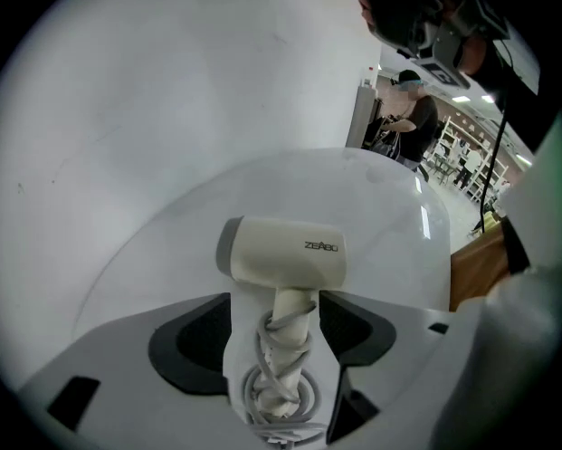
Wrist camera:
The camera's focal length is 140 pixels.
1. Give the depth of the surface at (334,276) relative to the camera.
~10.2 centimetres
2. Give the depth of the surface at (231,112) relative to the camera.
~23.1 centimetres
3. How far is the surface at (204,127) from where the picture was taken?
~20.9 centimetres
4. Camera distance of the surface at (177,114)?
~15.8 centimetres
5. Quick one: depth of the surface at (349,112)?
~71.7 centimetres
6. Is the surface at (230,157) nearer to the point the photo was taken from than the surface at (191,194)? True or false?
false
